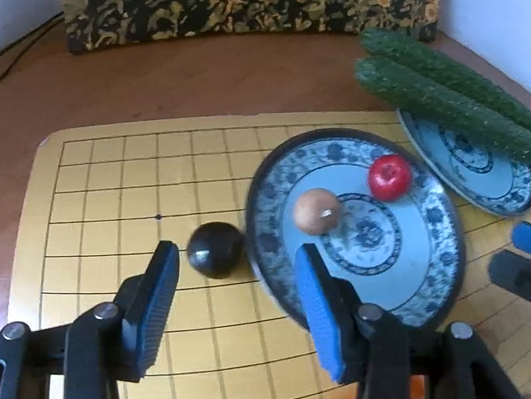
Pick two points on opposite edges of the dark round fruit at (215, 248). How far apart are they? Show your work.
Physical size ≈ 2.8 cm
Edges: (215, 222), (215, 278)
Size in the image = 278 - 222 = 56 px
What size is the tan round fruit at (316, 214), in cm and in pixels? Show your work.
Physical size ≈ 2.5 cm
Edges: (316, 188), (316, 235)
Size in the image = 235 - 188 = 47 px
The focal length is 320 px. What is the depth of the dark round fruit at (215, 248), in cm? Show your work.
Depth = focal length × physical size / size in the image = 320 × 2.8 / 56 = 16.0 cm
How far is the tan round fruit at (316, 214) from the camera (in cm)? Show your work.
Depth = focal length × physical size / size in the image = 320 × 2.5 / 47 = 17.0 cm
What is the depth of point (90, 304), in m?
0.14
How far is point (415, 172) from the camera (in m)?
0.20
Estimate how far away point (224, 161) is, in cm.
21.0
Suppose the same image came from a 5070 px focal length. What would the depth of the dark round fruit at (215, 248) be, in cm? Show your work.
Depth = focal length × physical size / size in the image = 5070 × 2.8 / 56 = 253.5 cm
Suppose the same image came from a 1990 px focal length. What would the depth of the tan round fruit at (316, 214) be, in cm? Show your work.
Depth = focal length × physical size / size in the image = 1990 × 2.5 / 47 = 105.9 cm
